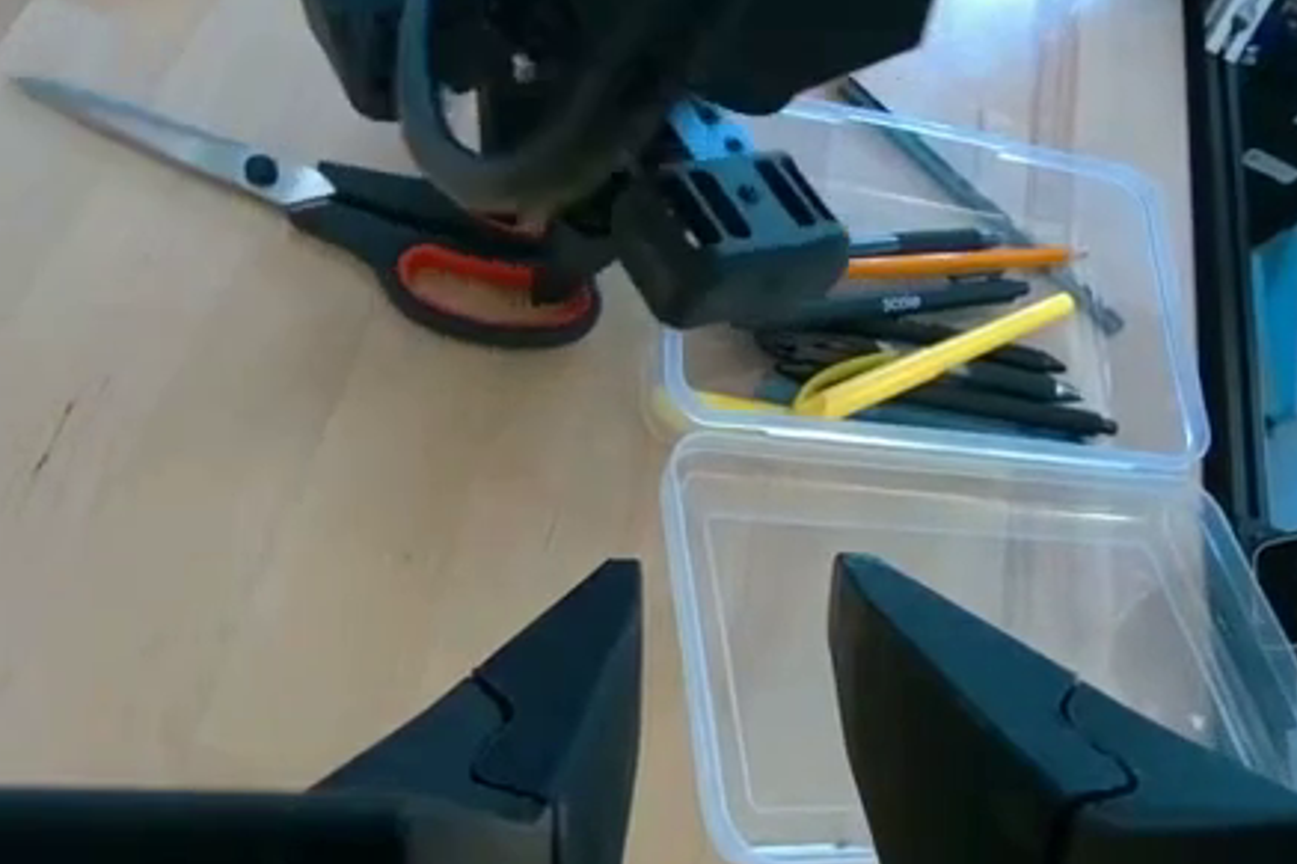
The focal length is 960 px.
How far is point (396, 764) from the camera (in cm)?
6.2
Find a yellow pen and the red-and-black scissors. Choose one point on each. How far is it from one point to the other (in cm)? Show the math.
Yellow pen: pixel (832, 396), depth: about 32.1 cm
Red-and-black scissors: pixel (455, 262), depth: about 31.6 cm
Gap across the image: about 13.2 cm
Depth gap = 32.1 - 31.6 = 0.5 cm
Straight-line distance = sqrt(gap across the image^2 + depth gap^2) = sqrt(13.2^2 + 0.5^2) = 13.2 cm
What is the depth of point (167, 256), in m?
0.29
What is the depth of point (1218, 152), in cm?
47.8
